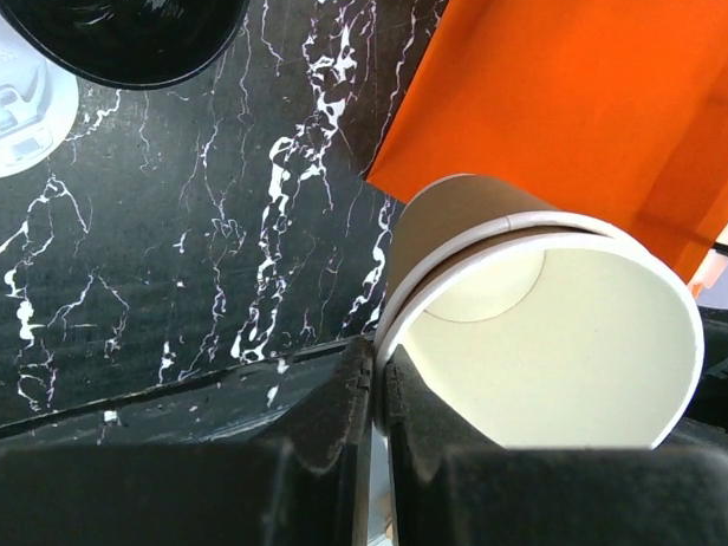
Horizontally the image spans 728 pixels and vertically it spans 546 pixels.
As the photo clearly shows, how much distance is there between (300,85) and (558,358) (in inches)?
10.80

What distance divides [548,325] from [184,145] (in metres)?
0.253

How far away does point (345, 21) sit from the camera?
359mm

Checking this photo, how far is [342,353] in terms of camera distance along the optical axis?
22.86 inches

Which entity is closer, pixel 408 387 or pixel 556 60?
pixel 408 387

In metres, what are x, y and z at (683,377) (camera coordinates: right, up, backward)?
(0.087, -0.028, -0.133)

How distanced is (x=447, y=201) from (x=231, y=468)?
5.62 inches

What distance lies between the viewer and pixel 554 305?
17.7 cm

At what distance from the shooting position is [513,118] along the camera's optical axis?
0.372 meters

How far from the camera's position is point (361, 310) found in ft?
1.842

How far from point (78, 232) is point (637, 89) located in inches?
13.99

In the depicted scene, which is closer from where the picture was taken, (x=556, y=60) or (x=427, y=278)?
(x=427, y=278)

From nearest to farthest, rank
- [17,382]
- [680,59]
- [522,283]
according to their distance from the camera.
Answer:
[522,283], [680,59], [17,382]

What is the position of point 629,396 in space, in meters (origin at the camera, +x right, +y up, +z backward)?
(0.079, -0.037, -0.147)

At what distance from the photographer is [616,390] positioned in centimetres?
15.1

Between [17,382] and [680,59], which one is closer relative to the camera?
[680,59]

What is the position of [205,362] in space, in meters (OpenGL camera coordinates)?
(-0.135, -0.076, -0.442)

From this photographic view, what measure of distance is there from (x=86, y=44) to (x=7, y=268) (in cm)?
17.0

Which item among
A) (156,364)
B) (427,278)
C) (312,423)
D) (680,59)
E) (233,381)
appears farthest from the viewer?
(233,381)

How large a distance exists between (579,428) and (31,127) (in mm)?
263

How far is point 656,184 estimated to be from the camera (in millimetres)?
303

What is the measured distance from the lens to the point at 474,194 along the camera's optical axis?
16.2cm

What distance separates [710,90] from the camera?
287 mm
